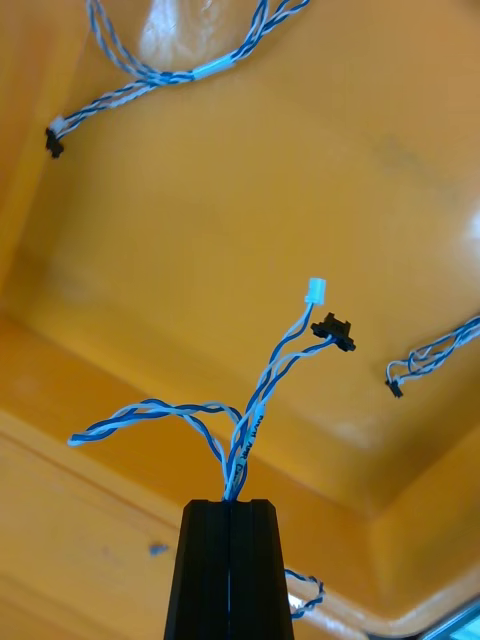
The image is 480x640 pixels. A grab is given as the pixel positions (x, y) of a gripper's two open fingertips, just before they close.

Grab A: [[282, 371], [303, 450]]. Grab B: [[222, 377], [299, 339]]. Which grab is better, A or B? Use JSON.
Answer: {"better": "B", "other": "finger_hits_object"}

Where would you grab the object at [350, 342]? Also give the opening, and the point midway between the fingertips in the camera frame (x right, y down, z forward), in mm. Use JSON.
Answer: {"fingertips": [[257, 346], [280, 398]], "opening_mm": 36, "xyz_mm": [22, 31, 226]}

